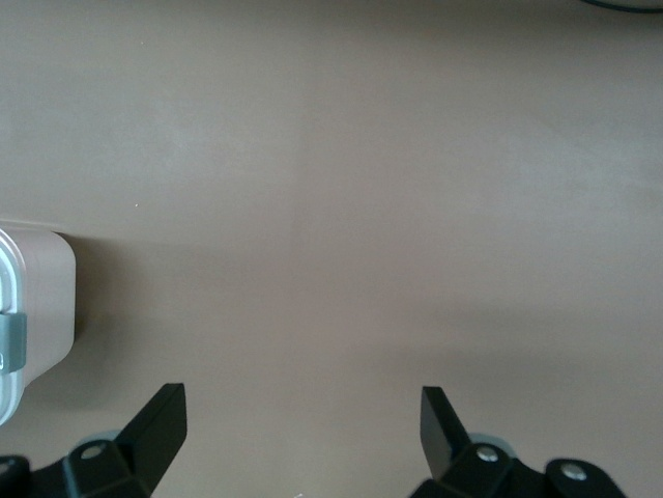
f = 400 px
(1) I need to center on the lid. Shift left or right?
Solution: left
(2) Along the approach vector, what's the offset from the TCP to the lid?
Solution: ~10.0 in
